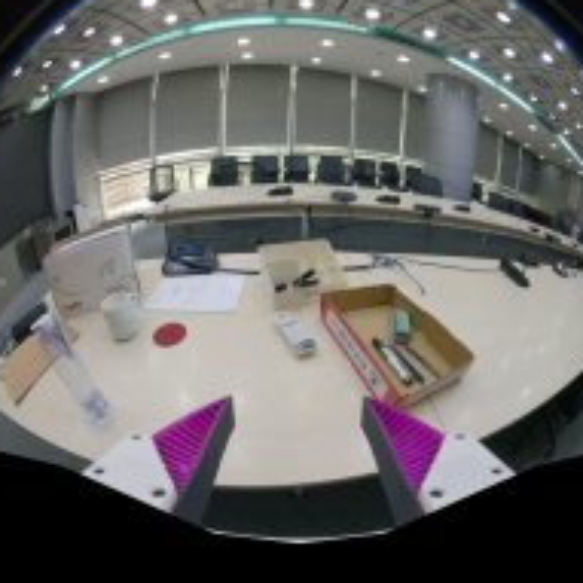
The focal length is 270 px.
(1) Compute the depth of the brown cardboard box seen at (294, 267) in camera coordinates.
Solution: 0.797 m
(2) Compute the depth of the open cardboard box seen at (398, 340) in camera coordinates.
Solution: 0.598 m
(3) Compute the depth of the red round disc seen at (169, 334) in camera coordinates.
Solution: 0.617 m
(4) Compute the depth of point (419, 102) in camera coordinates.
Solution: 4.655 m
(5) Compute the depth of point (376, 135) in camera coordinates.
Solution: 5.033 m
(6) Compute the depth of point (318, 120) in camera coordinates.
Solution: 4.658 m
